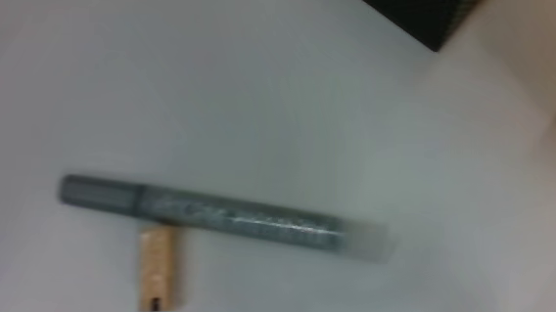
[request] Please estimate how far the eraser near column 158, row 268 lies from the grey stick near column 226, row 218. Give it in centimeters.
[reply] approx 3.1 centimetres
